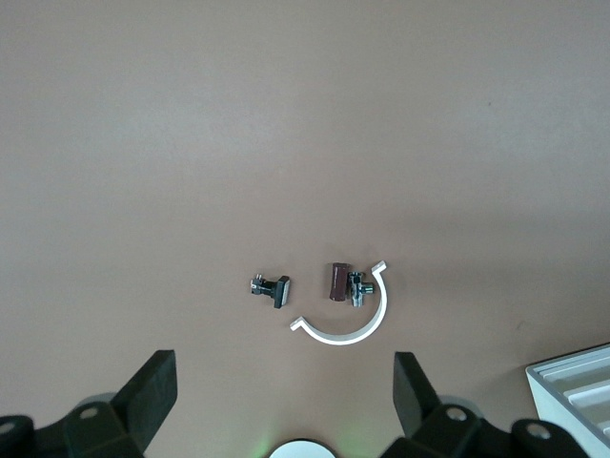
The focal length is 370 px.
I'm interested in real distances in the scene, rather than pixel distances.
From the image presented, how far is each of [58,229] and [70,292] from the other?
11.7cm

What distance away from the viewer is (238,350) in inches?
26.66

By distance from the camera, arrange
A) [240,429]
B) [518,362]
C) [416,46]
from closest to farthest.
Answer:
[416,46]
[518,362]
[240,429]

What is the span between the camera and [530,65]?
570mm

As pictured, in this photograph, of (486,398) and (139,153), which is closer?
(139,153)

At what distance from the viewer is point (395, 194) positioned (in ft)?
2.015

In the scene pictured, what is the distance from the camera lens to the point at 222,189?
62.5cm

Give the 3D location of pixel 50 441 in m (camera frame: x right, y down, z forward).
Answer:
(-0.071, 0.058, 0.102)

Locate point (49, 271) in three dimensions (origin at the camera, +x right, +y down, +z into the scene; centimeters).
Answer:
(-46.9, 6.9, 66.4)

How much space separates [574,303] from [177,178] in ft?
2.352

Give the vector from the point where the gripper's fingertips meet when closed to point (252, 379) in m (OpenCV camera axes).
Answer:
(-0.094, 0.210, 0.522)

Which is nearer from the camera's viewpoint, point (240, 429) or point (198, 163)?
point (198, 163)

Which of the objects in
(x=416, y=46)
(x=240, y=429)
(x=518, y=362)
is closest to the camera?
(x=416, y=46)

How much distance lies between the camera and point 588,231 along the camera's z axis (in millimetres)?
613

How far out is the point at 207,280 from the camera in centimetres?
65.5

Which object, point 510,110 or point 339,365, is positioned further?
point 339,365

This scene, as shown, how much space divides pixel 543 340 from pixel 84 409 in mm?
742

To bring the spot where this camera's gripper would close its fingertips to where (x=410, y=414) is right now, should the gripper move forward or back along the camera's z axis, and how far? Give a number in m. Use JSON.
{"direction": "back", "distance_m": 0.038}

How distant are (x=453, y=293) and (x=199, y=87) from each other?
54.9 cm

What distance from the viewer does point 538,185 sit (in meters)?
0.602

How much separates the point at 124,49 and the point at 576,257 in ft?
2.702

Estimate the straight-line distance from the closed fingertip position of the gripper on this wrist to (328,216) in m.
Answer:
0.472

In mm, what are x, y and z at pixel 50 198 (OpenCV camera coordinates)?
(-449, -60, 639)

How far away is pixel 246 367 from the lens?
68.2cm

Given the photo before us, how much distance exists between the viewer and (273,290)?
0.636 m

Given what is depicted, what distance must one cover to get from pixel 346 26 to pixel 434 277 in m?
0.433

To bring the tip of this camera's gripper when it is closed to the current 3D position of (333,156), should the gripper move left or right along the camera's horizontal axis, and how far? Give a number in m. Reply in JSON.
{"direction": "right", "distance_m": 0.051}
